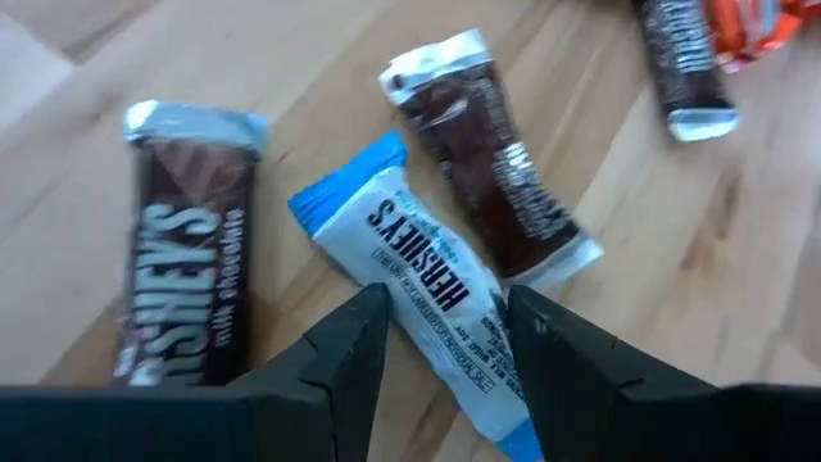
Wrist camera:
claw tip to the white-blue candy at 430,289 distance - 0.4 in
